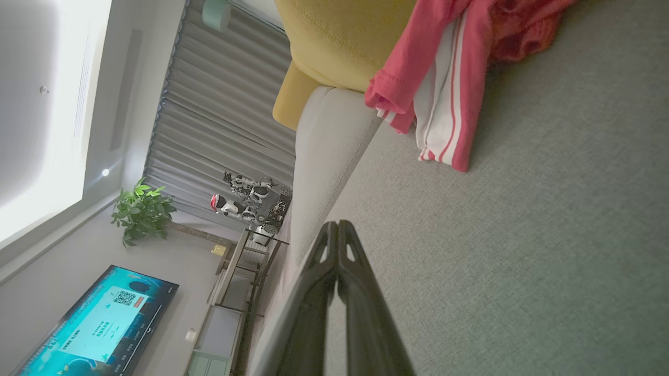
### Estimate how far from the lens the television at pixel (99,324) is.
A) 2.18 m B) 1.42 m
A

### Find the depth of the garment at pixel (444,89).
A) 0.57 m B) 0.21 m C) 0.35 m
B

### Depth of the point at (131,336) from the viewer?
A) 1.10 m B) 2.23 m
B

